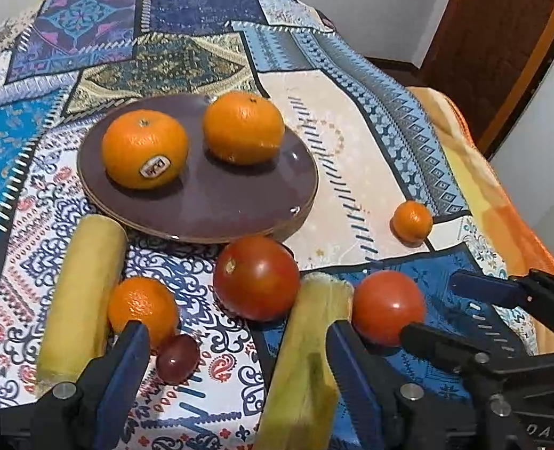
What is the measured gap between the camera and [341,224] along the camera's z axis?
0.26 meters

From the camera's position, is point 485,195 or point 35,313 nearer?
point 35,313

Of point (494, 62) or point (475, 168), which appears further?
point (494, 62)

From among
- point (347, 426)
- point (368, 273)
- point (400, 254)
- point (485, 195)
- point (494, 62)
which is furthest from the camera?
point (494, 62)

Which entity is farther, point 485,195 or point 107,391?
point 485,195

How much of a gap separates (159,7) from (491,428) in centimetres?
60.5

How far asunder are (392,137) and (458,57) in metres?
2.00

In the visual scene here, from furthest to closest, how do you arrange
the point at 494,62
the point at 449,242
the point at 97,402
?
the point at 494,62, the point at 449,242, the point at 97,402

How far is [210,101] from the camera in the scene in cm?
31.3

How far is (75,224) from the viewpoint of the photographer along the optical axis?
0.20 m

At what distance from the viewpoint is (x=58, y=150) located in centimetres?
23.4

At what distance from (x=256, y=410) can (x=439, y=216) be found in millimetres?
244

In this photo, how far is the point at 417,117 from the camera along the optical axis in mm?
345

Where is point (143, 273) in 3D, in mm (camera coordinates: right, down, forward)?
(-81, 29, 186)

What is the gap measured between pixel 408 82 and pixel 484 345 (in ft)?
7.33

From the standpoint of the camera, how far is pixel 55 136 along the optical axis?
0.804 feet

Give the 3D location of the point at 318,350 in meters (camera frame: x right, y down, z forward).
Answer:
(0.021, 0.059, 0.147)

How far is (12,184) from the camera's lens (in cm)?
20.5

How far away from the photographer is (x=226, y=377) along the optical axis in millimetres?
155

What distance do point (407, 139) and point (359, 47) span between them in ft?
5.99

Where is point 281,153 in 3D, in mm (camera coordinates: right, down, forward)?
(5, -65, 294)

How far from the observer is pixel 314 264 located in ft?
0.75

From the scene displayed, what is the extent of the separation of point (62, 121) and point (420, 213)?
0.36 metres
